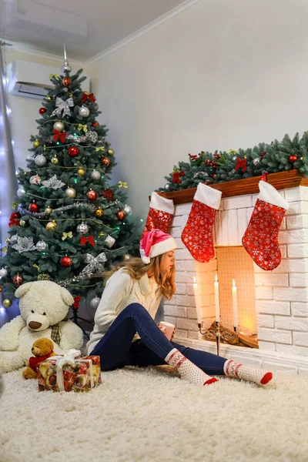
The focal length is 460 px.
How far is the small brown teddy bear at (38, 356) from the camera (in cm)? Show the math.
Edge pixels: (45, 337), (30, 379)
Actual size ≈ 24.7 cm
Size in the image = √((45 − 30)² + (379 − 337)²) = 45 px
Distance = focal length × actual size ÷ size in the image = 460 × 24.7 ÷ 45 = 252.5 cm
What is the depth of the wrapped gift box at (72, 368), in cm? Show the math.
Edge pixels: (37, 372), (101, 372)
Actual size ≈ 31.1 cm
Size in the image = 101 − 37 = 64 px
Distance = focal length × actual size ÷ size in the image = 460 × 31.1 ÷ 64 = 223.5 cm
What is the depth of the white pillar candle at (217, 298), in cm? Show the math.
Edge pixels: (215, 274), (218, 322)
Actual size ≈ 27.7 cm
Size in the image = √((218 − 215)² + (322 − 274)²) = 48 px
Distance = focal length × actual size ÷ size in the image = 460 × 27.7 ÷ 48 = 265.5 cm
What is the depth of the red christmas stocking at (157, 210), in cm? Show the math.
Edge pixels: (153, 191), (145, 232)
Actual size ≈ 29.5 cm
Size in the image = √((153 − 145)² + (232 − 191)²) = 42 px
Distance = focal length × actual size ÷ size in the image = 460 × 29.5 ÷ 42 = 323.1 cm
